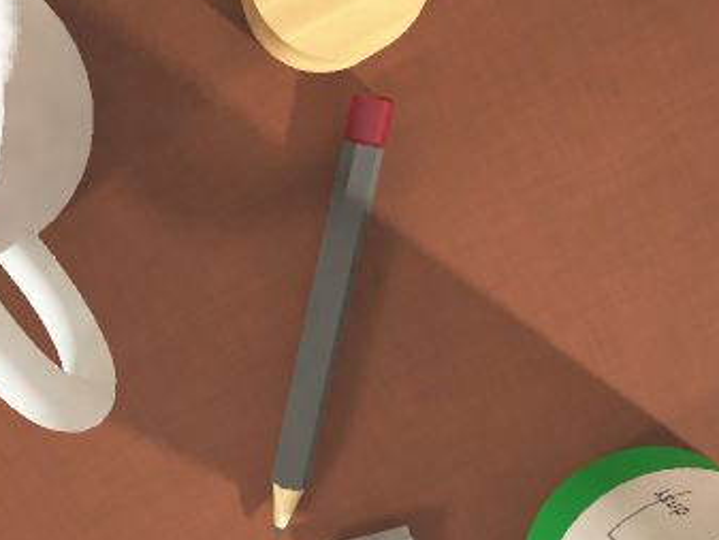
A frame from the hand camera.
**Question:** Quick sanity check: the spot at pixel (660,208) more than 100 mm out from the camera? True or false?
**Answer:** True

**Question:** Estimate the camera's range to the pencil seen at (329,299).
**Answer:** 19.3 cm

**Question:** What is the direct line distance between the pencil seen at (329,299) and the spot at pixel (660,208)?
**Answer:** 8.4 cm

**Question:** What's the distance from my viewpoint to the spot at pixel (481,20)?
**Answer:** 19.8 cm

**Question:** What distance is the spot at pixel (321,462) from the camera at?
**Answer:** 20.8 cm

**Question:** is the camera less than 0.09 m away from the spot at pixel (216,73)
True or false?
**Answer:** False

